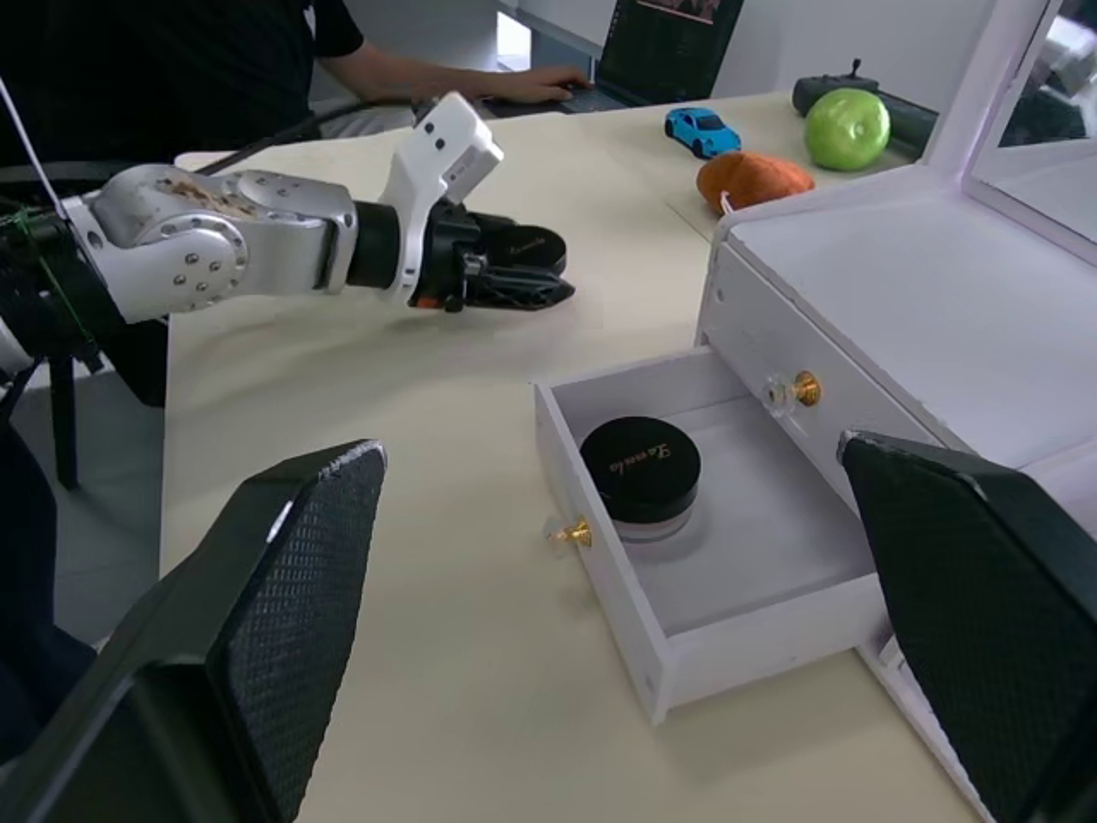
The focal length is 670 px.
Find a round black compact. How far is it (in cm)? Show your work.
Pixel: (641, 462)
Edge pixels: (623, 418), (676, 530)
Span in pixels = √((676 - 623)² + (530 - 418)²) = 124 px
True span ≈ 5.6 cm
Depth = focal length · true span / span in pixels = 670 · 5.6 / 124 = 30.3 cm
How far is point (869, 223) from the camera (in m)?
0.297
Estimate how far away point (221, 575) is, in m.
0.062
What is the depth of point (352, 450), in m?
0.090
